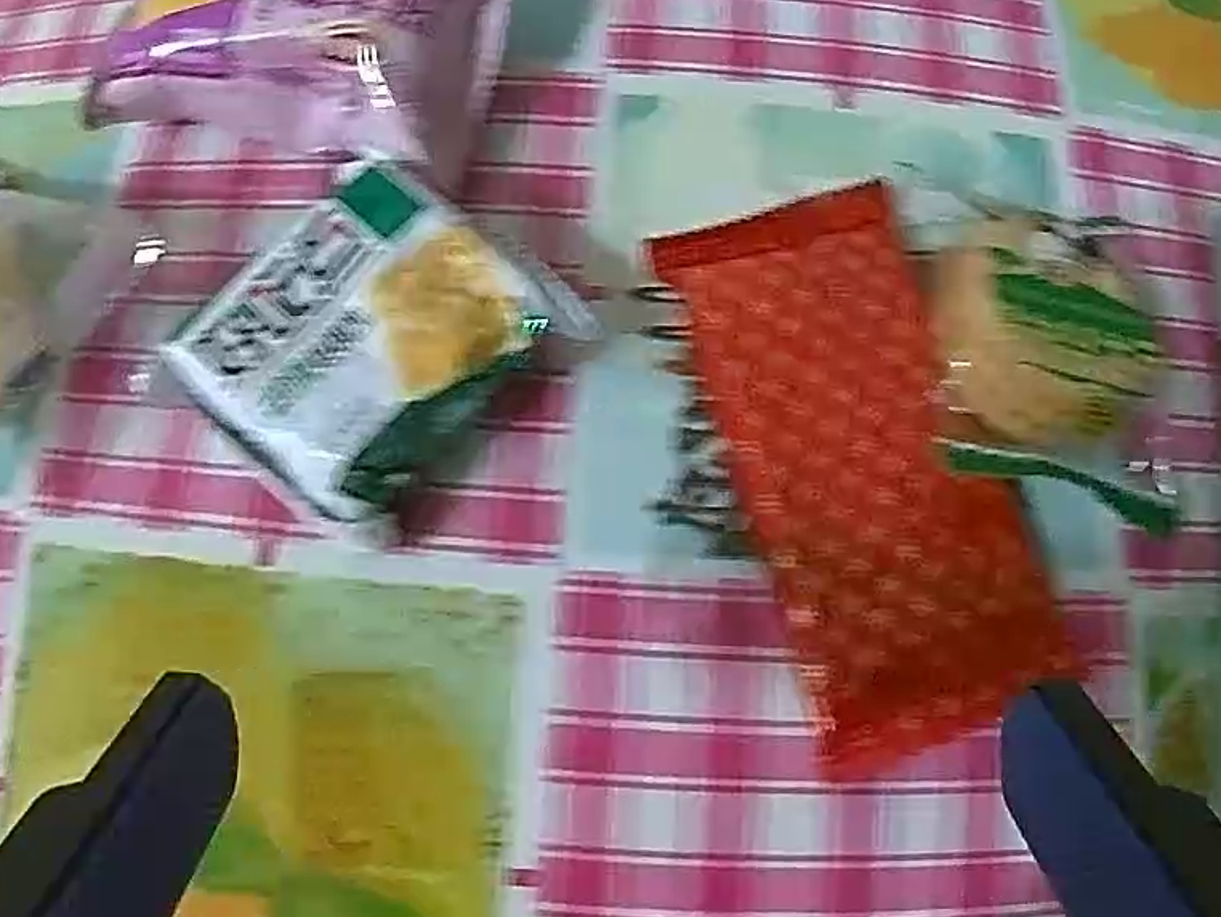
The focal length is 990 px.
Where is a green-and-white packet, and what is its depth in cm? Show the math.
Position in the image: (374, 353)
Edge pixels: (245, 451), (486, 237)
Span in pixels = sqrt((486 - 245)^2 + (451 - 237)^2) = 322 px
Real span ≈ 6.3 cm
Distance = focal length * real span / span in pixels = 990 * 6.3 / 322 = 19.4 cm
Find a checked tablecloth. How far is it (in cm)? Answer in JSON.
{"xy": [781, 911], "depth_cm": 16.9}
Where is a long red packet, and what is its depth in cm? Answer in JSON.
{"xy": [866, 465], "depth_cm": 19.1}
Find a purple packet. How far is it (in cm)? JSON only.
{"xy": [314, 39], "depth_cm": 20.0}
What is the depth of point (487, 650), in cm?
18.8
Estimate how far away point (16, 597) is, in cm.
18.9
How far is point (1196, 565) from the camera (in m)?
0.193
